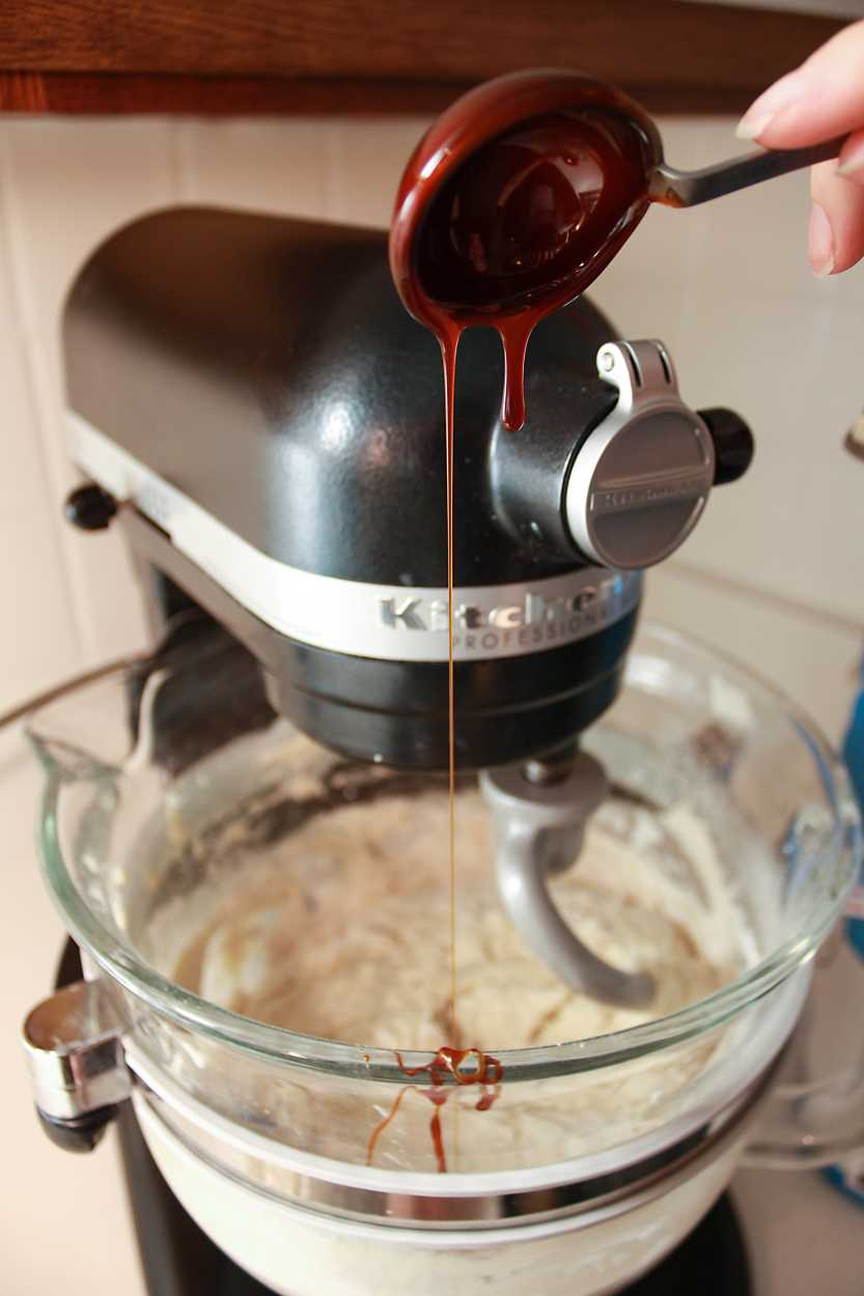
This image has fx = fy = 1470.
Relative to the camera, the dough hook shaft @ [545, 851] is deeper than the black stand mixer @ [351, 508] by nine centimetres.
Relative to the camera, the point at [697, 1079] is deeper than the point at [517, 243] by ten centimetres.
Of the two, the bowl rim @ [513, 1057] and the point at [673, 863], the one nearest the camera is the bowl rim @ [513, 1057].
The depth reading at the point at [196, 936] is fifty-eight centimetres.
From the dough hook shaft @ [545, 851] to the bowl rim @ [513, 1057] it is ten centimetres.
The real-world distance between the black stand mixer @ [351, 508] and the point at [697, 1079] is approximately twenty centimetres.
